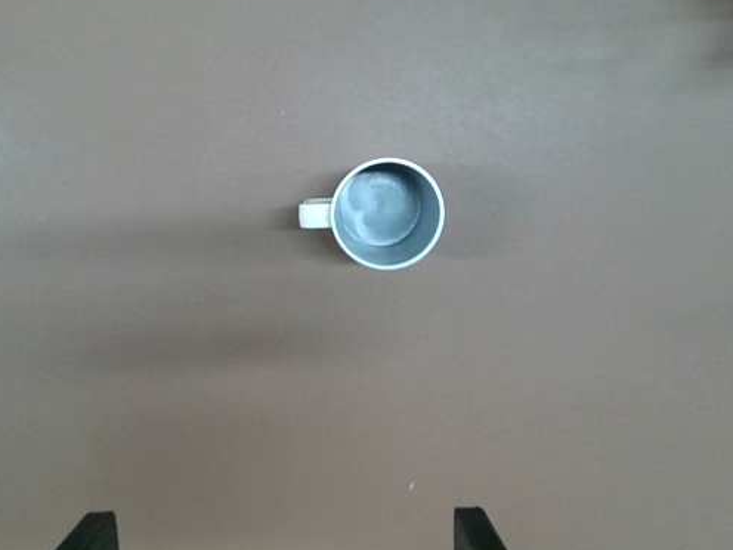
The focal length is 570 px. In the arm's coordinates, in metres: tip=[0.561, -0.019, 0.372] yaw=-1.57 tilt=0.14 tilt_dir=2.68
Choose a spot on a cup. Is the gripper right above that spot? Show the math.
Cup: at (383, 215)
Spot straight below the gripper: (334, 278)
Offset right in the image ≈ 0.044 m
Offset up in the image ≈ 0.058 m
Image right, in the arm's axes = (cos(yaw), sin(yaw)) = (cos(-1.57), sin(-1.57)) = (0.001, -1.000)
Image up, in the arm's axes = (-sin(yaw), cos(yaw)) = (1.000, 0.001)
Move = offset right * image right + offset up * image up = 0.044 * (0.001, -1.000) + 0.058 * (1.000, 0.001) = (0.058, -0.044) m
Goal = tip + move = (0.561, -0.019) + (0.058, -0.044) = (0.619, -0.063) m
Distance to move = sqrt(0.058^2 + (-0.044)^2) = 0.073 m
Lined up (within 0.02 m)? 0.073 >= 0.02, so no
